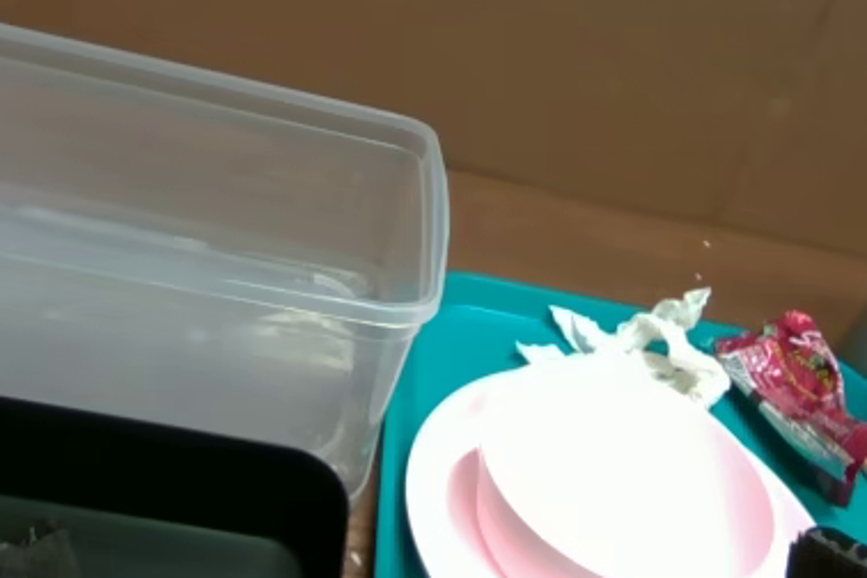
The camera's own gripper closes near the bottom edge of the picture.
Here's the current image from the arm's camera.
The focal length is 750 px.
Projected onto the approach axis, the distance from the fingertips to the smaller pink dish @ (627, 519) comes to 0.148 m.
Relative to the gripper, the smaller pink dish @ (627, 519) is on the right.
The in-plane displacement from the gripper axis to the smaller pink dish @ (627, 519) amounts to 0.074 m right and 0.131 m down.
